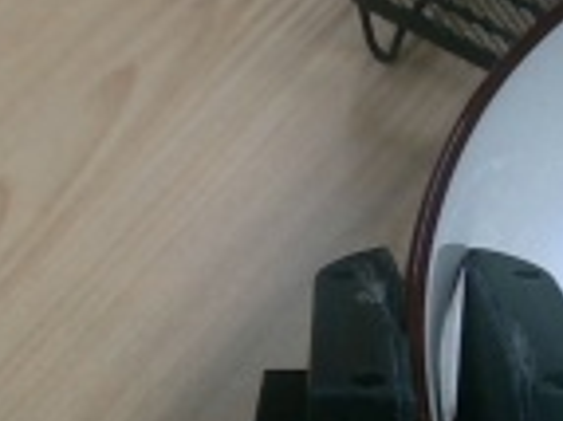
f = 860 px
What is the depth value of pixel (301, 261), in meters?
about 0.22 m

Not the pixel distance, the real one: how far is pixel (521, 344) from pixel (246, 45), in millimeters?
about 187 mm

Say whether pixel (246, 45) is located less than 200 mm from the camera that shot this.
no

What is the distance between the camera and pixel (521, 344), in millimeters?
about 83 mm

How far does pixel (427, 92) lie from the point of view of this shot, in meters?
about 0.24 m

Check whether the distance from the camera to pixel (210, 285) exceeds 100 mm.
yes

